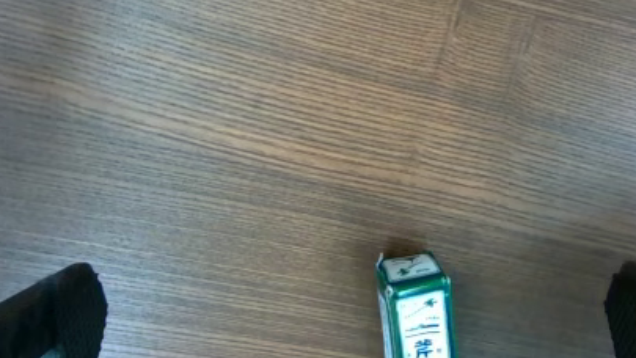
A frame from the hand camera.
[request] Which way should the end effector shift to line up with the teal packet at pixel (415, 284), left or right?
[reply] Right, no doubt.
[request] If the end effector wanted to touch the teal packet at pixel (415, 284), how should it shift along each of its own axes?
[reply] It's 25 mm to the right, 93 mm down and 96 mm forward.
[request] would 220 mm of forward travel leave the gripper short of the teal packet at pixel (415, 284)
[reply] No
